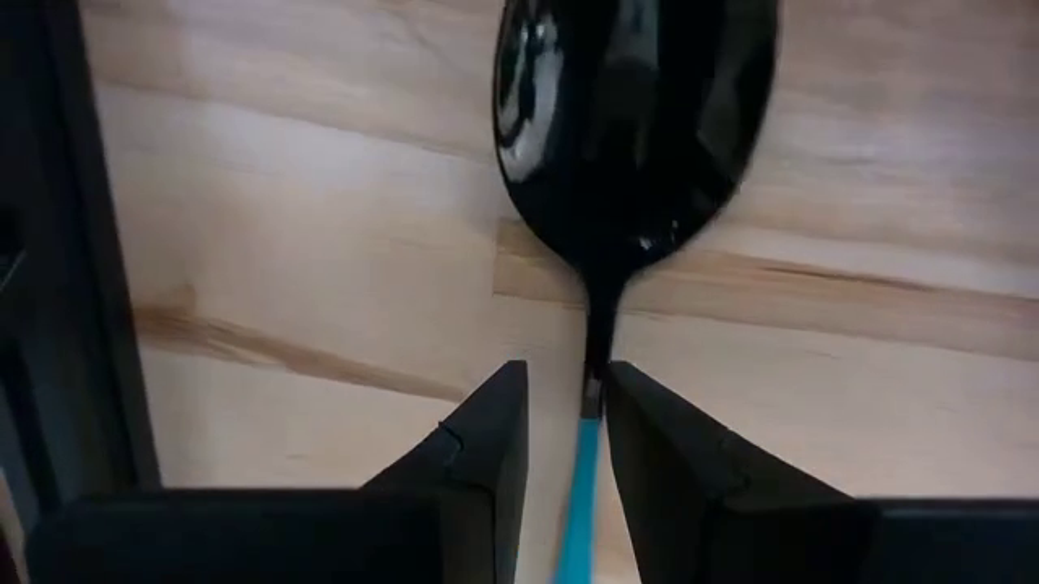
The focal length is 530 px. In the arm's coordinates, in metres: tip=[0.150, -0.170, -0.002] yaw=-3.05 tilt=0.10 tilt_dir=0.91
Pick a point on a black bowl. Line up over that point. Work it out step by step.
Black bowl: at (633, 114)
Going straight down, the gripper lands at: (570, 355)
Gap right in the picture: about 0.009 m
Gap up in the picture: about 0.053 m
Picture right, in the arm's axes = (cos(yaw), sin(yaw)) = (cos(-3.05), sin(-3.05)) = (-0.996, -0.091)
Picture up, in the arm's axes = (-sin(yaw), cos(yaw)) = (0.091, -0.996)
Move = gap right * picture right + gap up * picture up = 0.009 * (-0.996, -0.091) + 0.053 * (0.091, -0.996) = (-0.004, -0.054) m
New position = tip + move = (0.150, -0.170) + (-0.004, -0.054) = (0.146, -0.224) m
Length of the move = sqrt((-0.004)^2 + (-0.054)^2) = 0.054 m
Lined up already (within 0.02 m)? 0.054 >= 0.02, so no
